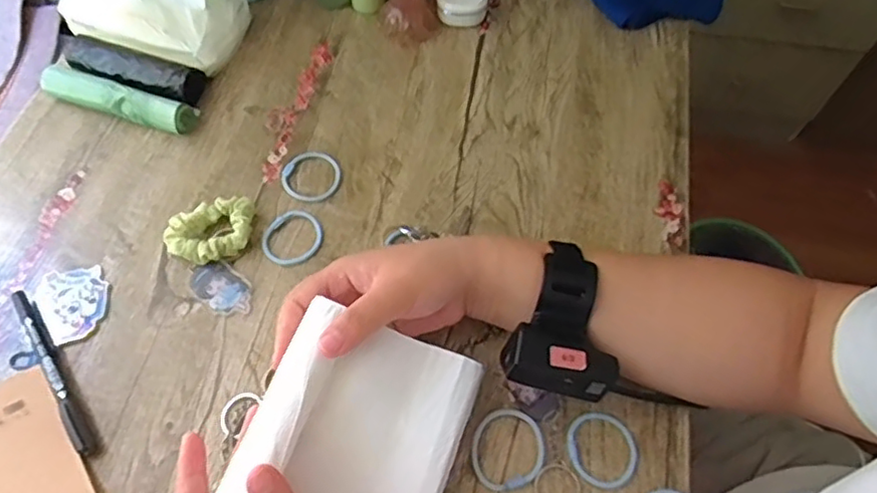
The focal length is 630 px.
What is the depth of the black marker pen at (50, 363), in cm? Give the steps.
Edge pixels: (11, 295), (94, 456)
Real span across the view ≈ 12.8 cm
Span in the image = √((94 - 11)² + (456 - 295)²) = 181 px
Depth = focal length × real span / span in the image = 630 × 12.8 / 181 = 44.6 cm
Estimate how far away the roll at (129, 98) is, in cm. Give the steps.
Edge pixels: (42, 72), (195, 128)
Real span across the view ≈ 14.7 cm
Span in the image = √((195 - 42)² + (128 - 72)²) = 163 px
Depth = focal length × real span / span in the image = 630 × 14.7 / 163 = 56.8 cm
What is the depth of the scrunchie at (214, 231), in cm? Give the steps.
Edge pixels: (163, 231), (252, 230)
Real span across the view ≈ 7.1 cm
Span in the image = √((252 - 163)² + (231 - 230)²) = 89 px
Depth = focal length × real span / span in the image = 630 × 7.1 / 89 = 50.3 cm
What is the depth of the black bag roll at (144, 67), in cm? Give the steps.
Edge pixels: (62, 47), (204, 91)
Real span across the view ≈ 13.8 cm
Span in the image = √((204 - 62)² + (91 - 47)²) = 149 px
Depth = focal length × real span / span in the image = 630 × 13.8 / 149 = 58.3 cm
